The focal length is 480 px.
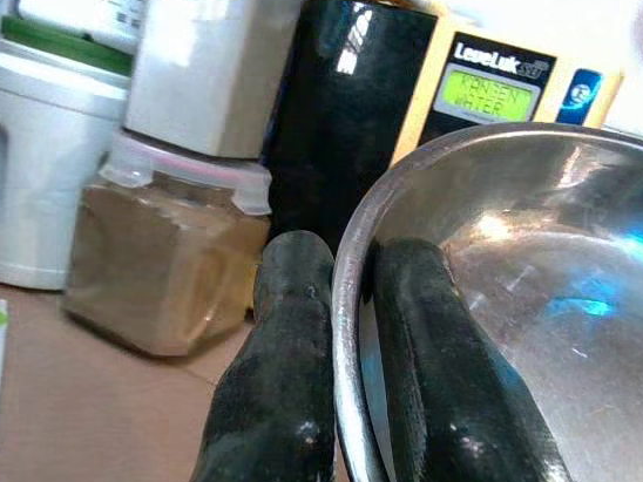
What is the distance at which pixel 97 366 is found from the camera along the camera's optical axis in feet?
1.022

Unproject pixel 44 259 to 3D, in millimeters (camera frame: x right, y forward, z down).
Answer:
(-211, 359, 14)

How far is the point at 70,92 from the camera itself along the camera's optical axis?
33.0cm

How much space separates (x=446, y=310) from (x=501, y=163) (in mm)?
88

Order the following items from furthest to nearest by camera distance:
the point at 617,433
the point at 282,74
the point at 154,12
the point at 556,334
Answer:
1. the point at 282,74
2. the point at 154,12
3. the point at 556,334
4. the point at 617,433

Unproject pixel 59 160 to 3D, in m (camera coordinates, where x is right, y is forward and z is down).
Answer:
(-0.187, 0.338, -0.058)

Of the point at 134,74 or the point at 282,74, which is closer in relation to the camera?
the point at 134,74

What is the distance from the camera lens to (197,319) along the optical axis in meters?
0.331

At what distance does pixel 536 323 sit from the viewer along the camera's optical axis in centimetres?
14.1

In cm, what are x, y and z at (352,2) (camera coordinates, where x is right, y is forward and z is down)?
(2.4, 35.5, -17.9)

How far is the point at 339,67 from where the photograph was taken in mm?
367

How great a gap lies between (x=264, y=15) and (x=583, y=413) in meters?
0.299

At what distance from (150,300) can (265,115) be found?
16.4cm

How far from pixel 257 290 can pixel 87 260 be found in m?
0.282

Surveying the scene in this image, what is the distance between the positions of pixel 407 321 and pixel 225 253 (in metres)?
0.269

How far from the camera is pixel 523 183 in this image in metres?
0.151

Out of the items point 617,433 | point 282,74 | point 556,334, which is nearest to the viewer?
point 617,433

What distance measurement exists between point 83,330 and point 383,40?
0.307 meters

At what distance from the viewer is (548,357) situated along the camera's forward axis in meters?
0.132

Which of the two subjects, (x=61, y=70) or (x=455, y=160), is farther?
(x=61, y=70)

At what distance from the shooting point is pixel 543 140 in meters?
0.146

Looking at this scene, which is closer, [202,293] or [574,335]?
[574,335]

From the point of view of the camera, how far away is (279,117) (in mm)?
388
